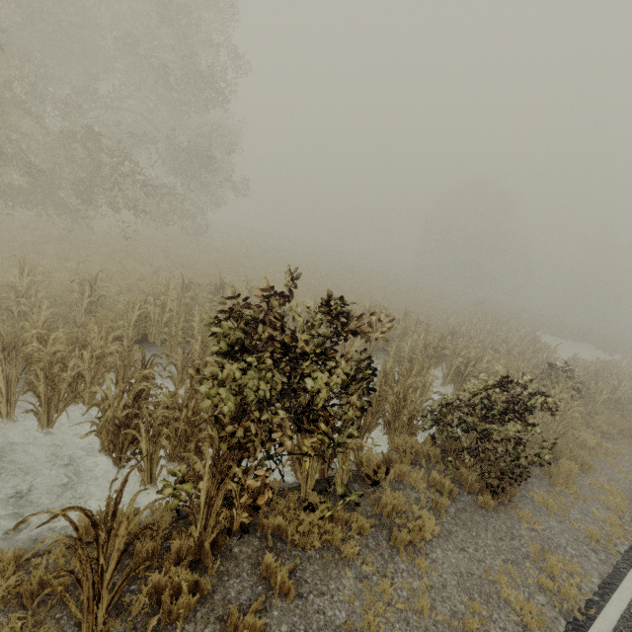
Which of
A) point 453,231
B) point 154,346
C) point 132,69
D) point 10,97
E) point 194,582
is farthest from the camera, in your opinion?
point 453,231

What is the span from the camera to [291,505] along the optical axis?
5070 mm

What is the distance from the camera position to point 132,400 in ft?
18.8

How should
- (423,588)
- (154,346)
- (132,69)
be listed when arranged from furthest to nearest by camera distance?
(132,69)
(154,346)
(423,588)

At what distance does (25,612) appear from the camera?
321cm

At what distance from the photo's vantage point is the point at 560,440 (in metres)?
8.76

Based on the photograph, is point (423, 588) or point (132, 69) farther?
point (132, 69)

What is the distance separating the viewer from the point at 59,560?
12.2 feet

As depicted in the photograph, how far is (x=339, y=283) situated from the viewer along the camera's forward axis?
27.2 metres

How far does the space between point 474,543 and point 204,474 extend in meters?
4.94

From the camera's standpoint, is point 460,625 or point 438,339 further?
point 438,339

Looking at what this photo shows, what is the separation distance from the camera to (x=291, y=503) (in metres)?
5.28

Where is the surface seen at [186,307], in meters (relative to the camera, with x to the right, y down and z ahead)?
(-4.52, -0.29, 11.01)

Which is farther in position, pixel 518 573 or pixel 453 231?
pixel 453 231

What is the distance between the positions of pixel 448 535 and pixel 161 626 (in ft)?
14.9

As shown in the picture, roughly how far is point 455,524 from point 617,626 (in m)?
2.28

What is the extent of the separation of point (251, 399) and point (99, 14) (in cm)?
1986

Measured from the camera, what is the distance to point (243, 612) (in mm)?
3684

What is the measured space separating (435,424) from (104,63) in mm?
20887

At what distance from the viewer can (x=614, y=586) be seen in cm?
529
